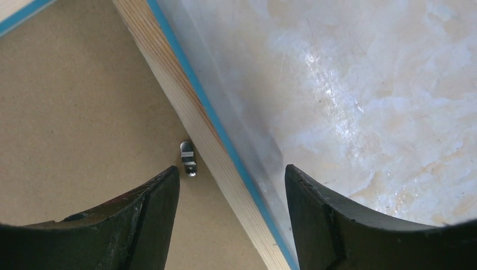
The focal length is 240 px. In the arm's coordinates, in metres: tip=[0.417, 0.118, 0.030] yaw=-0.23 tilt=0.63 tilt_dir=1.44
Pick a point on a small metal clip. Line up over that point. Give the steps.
Small metal clip: at (189, 163)
Going straight down, the gripper lands at: (232, 169)
Offset right in the picture ≈ -0.026 m
Offset up in the picture ≈ 0.003 m
Picture right, in the arm's axes = (cos(yaw), sin(yaw)) = (cos(-0.23), sin(-0.23)) = (0.974, -0.228)
Picture up, in the arm's axes = (-sin(yaw), cos(yaw)) = (0.228, 0.974)
Move = offset right × picture right + offset up × picture up = -0.026 × (0.974, -0.228) + 0.003 × (0.228, 0.974) = (-0.025, 0.009) m
New position = tip + move = (0.417, 0.118) + (-0.025, 0.009) = (0.392, 0.127) m
Distance to move = √((-0.025)² + 0.009²) = 0.027 m
Lined up before the move (within 0.02 m)? 0.027 ≥ 0.02, so no
